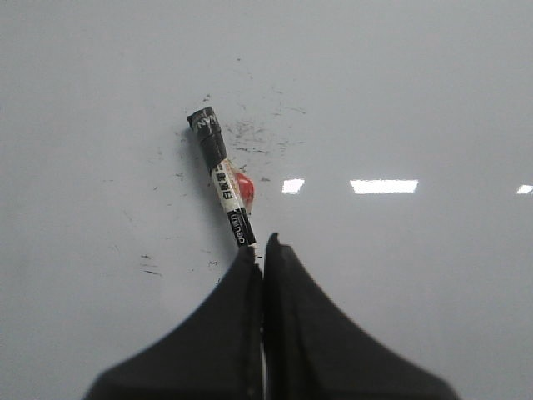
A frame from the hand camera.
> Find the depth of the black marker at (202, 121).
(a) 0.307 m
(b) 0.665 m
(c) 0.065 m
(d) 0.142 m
a
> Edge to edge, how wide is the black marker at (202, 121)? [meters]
0.016 m
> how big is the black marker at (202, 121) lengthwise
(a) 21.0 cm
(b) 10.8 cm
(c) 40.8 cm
b
